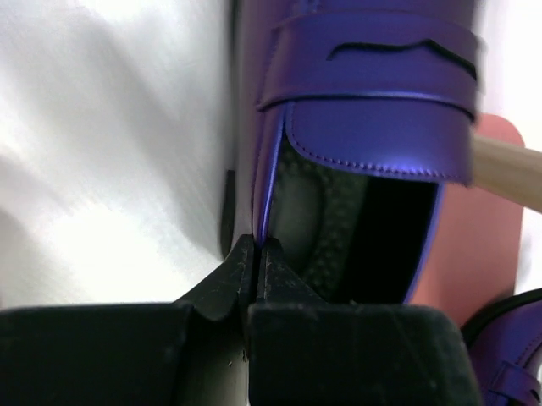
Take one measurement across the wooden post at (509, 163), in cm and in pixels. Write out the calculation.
Physical size ~ 3.2 cm
Edges: (500, 196), (515, 146)
Apparent size = sqrt((515 - 500)**2 + (196 - 146)**2) = 52 px
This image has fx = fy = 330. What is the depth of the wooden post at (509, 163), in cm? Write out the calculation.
Distance = focal length * physical size / apparent size = 330 * 3.2 / 52 = 20.3 cm
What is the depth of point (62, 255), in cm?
18.5
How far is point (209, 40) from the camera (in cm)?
17.1
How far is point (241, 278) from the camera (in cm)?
9.5
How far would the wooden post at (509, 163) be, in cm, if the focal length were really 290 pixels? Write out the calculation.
Distance = focal length * physical size / apparent size = 290 * 3.2 / 52 = 17.8 cm
